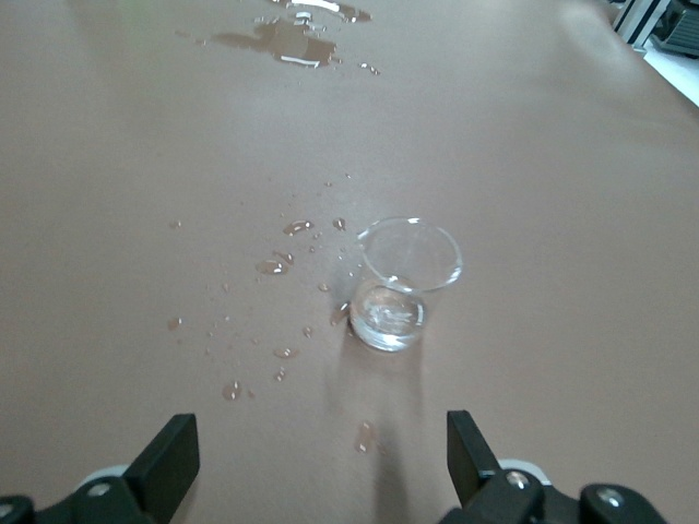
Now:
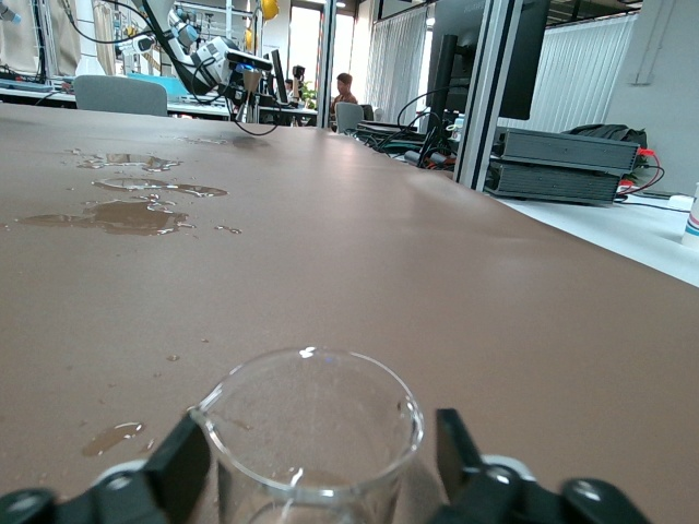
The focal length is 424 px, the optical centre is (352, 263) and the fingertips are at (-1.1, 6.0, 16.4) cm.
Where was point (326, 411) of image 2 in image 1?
[416, 252]
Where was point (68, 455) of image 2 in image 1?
[276, 231]
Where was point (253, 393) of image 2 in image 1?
[382, 235]
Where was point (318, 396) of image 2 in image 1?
[414, 244]
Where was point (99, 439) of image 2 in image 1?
[290, 226]
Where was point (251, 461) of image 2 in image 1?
[374, 264]
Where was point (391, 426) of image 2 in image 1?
[446, 269]
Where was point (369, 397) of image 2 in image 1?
[440, 252]
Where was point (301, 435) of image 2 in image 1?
[401, 259]
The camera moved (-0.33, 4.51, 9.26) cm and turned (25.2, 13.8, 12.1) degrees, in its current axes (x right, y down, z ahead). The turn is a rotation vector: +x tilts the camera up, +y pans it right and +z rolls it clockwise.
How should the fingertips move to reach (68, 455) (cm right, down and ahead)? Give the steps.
In image 1: (276, 231)
Lens distortion: small
Without the rotation = (276, 231) rotated by (-25.2, -13.8, -12.1) degrees = (168, 462)
Parallax in x = 168 − 68 = 100 px
Pixels from centre = 168 − 352 = -184 px
Depth = (focal length × move right − pixels from centre × move ahead) ÷ parallax = (424 × (-0.33) − (-184) × 9.26) ÷ 100 = (-139.92 − (-1703.84)) ÷ 100 = 1563.92 ÷ 100 = 15.6 cm
Right of the camera ≈ -10.6 cm
Down from the camera ≈ 7.2 cm
Offset = (right, down, depth) − fingertips = (-10.6, 7.2, 15.6) − (-1.1, 6.0, 16.4) = (-9.5, 1.2, -0.8) cm
Would the fingertips close on that exact spot? no
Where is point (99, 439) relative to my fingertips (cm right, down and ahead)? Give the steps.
In image 1: (290, 226)
Lens distortion: small
Without the rotation = (290, 226) rotated by (-25.2, -13.8, -12.1) degrees = (184, 452)
Parallax in x = 184 − 99 = 85 px
Pixels from centre = 184 − 352 = -168 px
Depth = (focal length × move right − pixels from centre × move ahead) ÷ parallax = (424 × (-0.33) − (-168) × 9.26) ÷ 85 = (-139.92 − (-1555.68)) ÷ 85 = 1415.76 ÷ 85 = 16.7 cm
Right of the camera ≈ -10.1 cm
Down from the camera ≈ 7.0 cm
Offset = (right, down, depth) − fingertips = (-10.1, 7.0, 16.7) − (-1.1, 6.0, 16.4) = (-9.0, 1.0, 0.3) cm
Would the fingertips close on that exact spot? no
